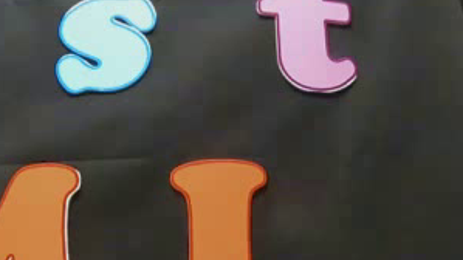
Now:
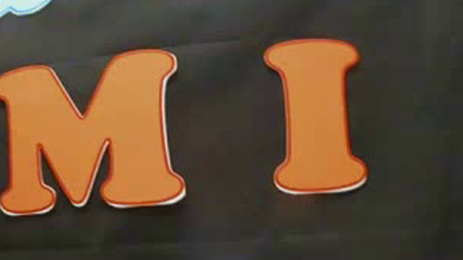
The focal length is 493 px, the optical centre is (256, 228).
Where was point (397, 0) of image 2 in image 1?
[313, 111]
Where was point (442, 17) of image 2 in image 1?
[359, 129]
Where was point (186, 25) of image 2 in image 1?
[94, 135]
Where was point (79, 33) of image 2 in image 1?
out of view
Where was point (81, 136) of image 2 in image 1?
out of view
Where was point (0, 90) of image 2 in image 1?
out of view
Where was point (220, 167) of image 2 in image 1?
out of view
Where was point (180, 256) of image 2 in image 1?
out of view
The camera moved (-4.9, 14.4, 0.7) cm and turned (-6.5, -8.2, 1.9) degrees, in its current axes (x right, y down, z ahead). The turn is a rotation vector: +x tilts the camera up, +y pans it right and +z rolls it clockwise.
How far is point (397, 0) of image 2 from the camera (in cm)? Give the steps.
In image 1: (313, 111)
Lens distortion: too large to triangulate
Depth by eye ≈ 80.9 cm
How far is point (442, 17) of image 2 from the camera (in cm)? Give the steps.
In image 1: (359, 129)
Lens distortion: too large to triangulate
Depth by eye ≈ 80.8 cm
